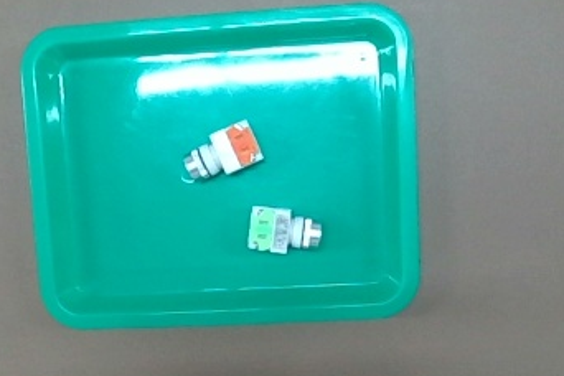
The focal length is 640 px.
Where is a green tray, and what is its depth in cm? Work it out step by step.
Position in the image: (141, 241)
Endpoints: (30, 177), (415, 158)
Span in pixels = √((415 − 30)² + (177 − 158)²) = 385 px
True span ≈ 33.3 cm
Distance = focal length × true span ÷ span in pixels = 640 × 33.3 ÷ 385 = 55.4 cm
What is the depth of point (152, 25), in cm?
53.9
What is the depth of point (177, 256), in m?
0.586
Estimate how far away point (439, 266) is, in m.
0.568
